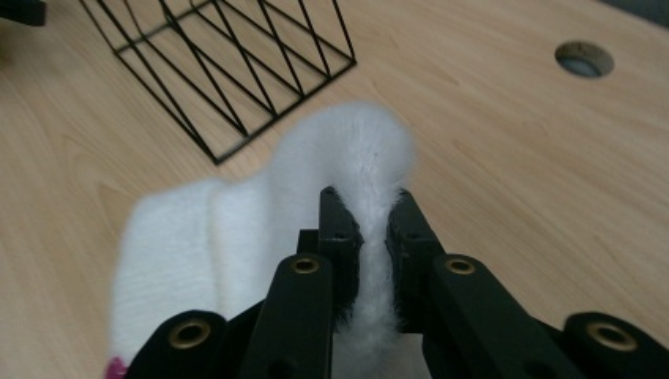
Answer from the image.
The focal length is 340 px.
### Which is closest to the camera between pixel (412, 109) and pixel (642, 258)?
pixel (642, 258)

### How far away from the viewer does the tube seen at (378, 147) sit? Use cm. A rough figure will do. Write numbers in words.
not in frame

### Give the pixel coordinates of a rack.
(229, 63)

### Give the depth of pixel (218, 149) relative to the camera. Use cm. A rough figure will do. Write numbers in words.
twenty-eight centimetres

